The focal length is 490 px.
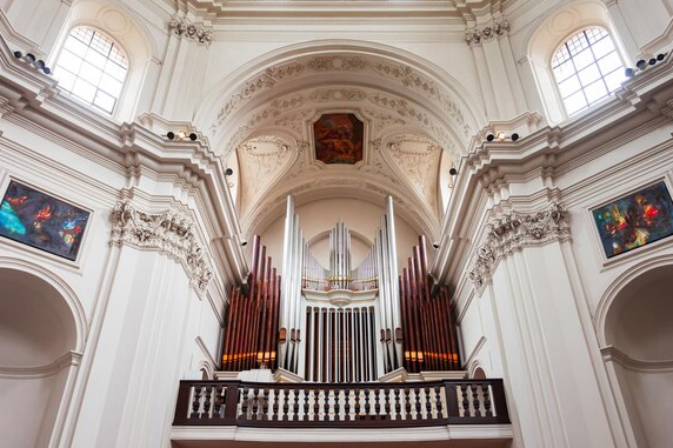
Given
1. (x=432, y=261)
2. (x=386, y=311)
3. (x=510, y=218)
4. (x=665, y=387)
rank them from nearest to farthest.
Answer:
(x=665, y=387), (x=510, y=218), (x=386, y=311), (x=432, y=261)

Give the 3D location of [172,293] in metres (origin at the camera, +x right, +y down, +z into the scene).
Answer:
(-3.11, 1.32, 9.37)

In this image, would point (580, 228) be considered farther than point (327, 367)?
No

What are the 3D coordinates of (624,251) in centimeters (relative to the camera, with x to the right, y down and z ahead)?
(490, 46, 832)

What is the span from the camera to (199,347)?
36.8ft

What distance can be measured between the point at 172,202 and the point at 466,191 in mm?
6195

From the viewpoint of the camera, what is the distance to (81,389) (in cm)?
762

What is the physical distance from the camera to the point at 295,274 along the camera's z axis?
1471 cm

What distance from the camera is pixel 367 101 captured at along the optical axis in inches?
559

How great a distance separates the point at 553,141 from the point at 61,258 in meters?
9.26

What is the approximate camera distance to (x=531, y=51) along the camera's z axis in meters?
11.8

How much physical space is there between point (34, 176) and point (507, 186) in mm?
8747

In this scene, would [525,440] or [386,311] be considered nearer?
[525,440]

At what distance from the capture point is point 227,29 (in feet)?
42.6

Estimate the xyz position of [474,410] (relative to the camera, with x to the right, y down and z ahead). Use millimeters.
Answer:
(2475, 3346, 8730)

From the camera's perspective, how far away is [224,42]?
1283 cm

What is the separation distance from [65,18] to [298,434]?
9352 millimetres

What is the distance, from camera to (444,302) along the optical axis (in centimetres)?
1368

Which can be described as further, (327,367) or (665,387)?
(327,367)

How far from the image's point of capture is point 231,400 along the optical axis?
8.80 m

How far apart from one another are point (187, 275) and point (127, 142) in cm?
285

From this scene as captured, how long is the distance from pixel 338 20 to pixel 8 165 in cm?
861

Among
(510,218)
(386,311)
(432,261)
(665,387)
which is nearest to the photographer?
(665,387)
